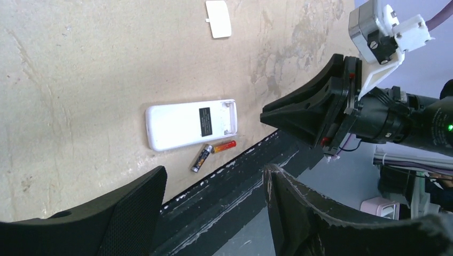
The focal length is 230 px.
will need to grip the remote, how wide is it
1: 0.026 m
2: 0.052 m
2: 0.052 m
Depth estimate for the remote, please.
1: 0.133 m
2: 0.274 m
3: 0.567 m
2: 0.274 m
